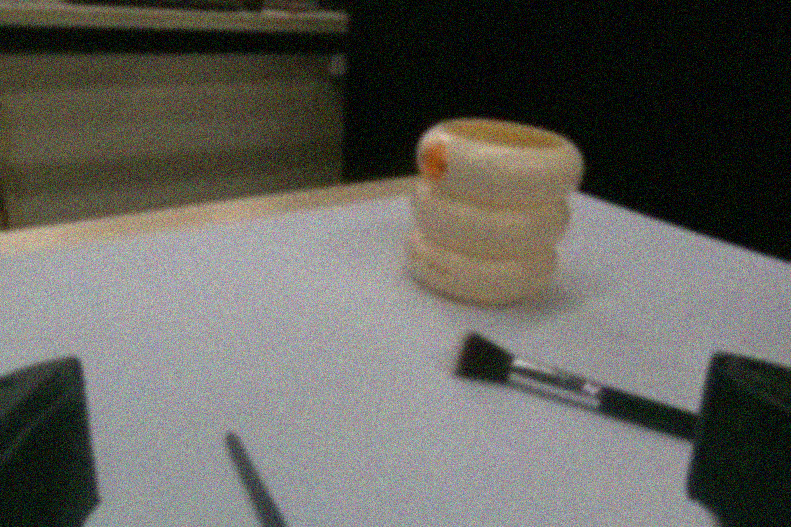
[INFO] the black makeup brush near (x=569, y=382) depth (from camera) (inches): 13
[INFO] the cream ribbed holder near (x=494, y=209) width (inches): 4
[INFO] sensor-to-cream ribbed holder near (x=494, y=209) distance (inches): 15
